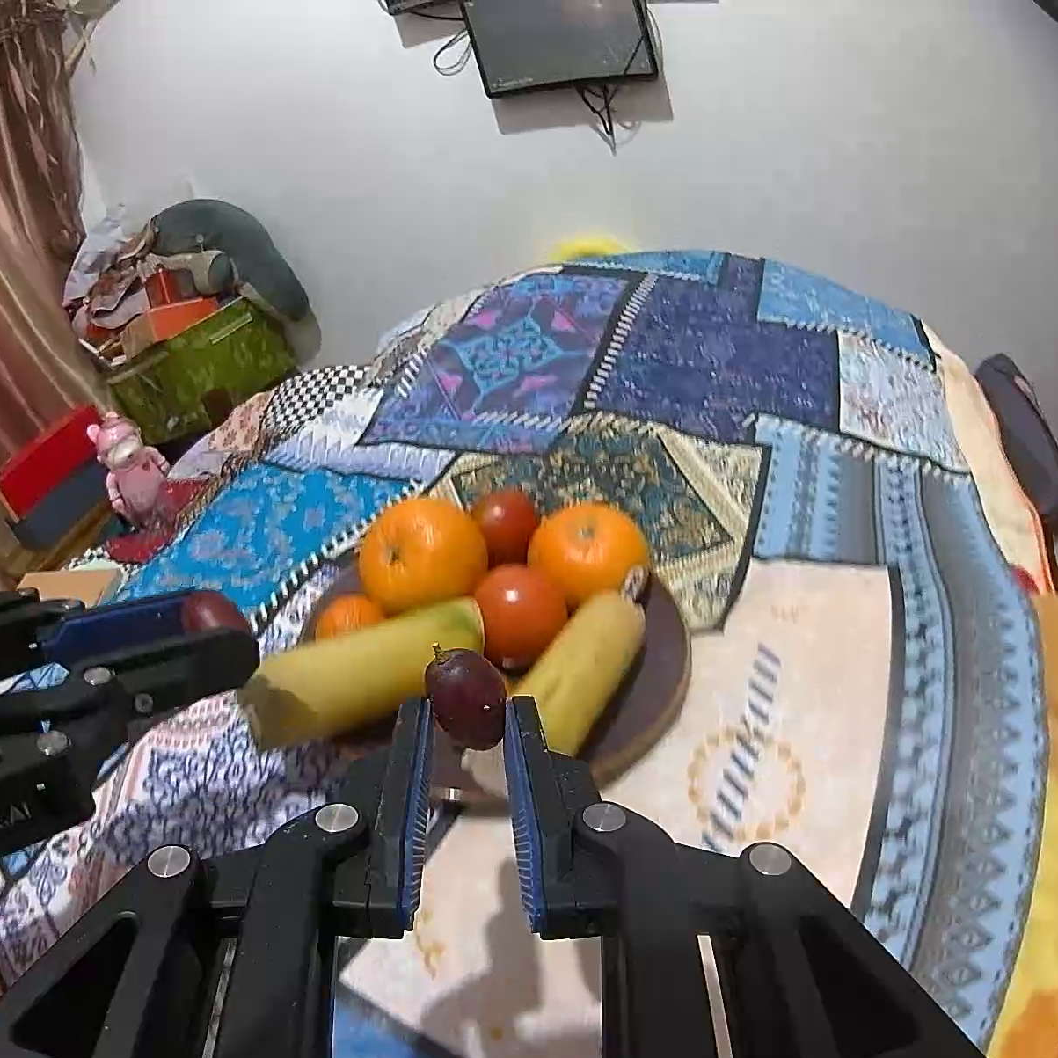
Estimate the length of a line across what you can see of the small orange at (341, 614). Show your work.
Actual span ≈ 3.0 cm
Edges: (317, 622), (377, 604)
Span in the image = √((377 − 317)² + (622 − 604)²) = 63 px
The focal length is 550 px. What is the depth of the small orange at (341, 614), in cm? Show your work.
Distance from the camera = focal length × actual span ÷ span in the image = 550 × 3.0 ÷ 63 = 26.2 cm
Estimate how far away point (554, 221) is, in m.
1.104
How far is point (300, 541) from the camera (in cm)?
38.8
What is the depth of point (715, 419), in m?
0.372
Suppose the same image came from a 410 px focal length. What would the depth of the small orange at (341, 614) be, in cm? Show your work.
Distance from the camera = focal length × actual span ÷ span in the image = 410 × 3.0 ÷ 63 = 19.5 cm
